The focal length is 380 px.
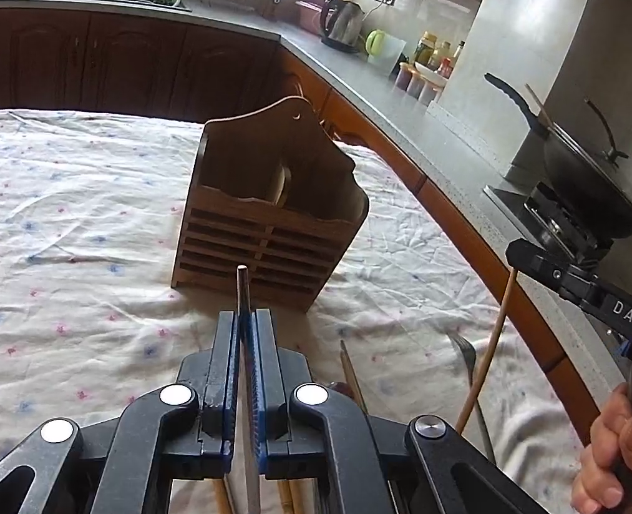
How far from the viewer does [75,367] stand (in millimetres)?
243

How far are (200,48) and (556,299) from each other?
1.33m

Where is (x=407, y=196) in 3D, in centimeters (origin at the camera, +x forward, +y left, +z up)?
(69.9, -17.2, 10.8)

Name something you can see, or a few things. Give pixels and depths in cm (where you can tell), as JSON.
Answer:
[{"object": "cloth-covered table", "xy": [21, 212], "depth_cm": 31.4}, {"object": "wooden holder", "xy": [271, 219], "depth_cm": 30.7}, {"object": "metal chopstick", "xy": [243, 293]}]

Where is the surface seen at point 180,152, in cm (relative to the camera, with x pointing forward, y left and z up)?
(51.0, 19.1, 14.9)

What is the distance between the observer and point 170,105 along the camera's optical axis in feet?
4.32

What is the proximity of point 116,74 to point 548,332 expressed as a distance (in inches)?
57.51

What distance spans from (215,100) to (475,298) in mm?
1237

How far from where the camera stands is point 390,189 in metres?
0.69

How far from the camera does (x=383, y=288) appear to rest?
473 mm

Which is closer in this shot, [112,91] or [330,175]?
[330,175]

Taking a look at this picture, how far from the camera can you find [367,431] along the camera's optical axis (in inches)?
2.78

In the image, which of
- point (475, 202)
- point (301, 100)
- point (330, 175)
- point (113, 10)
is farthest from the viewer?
point (113, 10)

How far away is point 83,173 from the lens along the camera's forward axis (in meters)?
0.40

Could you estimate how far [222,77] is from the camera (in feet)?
4.33

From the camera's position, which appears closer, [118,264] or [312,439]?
[312,439]

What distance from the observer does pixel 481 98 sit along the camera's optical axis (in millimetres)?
967

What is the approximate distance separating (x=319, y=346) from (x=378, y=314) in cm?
9.7
